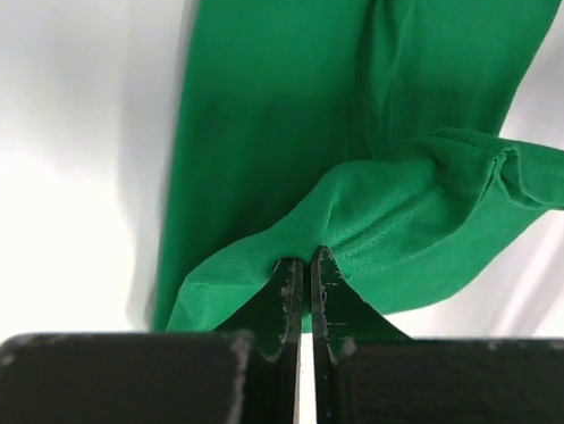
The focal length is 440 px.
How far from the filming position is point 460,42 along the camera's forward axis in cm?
22.3

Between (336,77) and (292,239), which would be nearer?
(292,239)

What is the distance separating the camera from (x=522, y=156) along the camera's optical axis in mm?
206

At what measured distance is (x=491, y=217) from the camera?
0.23 m

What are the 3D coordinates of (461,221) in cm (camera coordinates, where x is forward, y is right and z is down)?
(19.9, 8.3, 0.4)

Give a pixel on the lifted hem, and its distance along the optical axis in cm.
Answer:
(400,213), 18.1 cm

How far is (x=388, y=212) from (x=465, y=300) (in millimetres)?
268

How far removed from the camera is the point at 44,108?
15.2cm

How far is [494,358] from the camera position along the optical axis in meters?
0.03

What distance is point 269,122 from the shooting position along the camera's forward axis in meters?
0.19

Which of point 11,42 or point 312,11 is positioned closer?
point 11,42

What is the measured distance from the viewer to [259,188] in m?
0.20

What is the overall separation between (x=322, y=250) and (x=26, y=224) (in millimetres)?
113

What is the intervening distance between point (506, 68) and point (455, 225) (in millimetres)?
114

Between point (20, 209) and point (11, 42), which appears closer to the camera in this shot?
point (11, 42)

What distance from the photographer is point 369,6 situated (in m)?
0.19

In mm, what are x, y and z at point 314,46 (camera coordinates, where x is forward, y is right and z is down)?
(185, 14, -70)

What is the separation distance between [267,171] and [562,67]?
0.763 feet
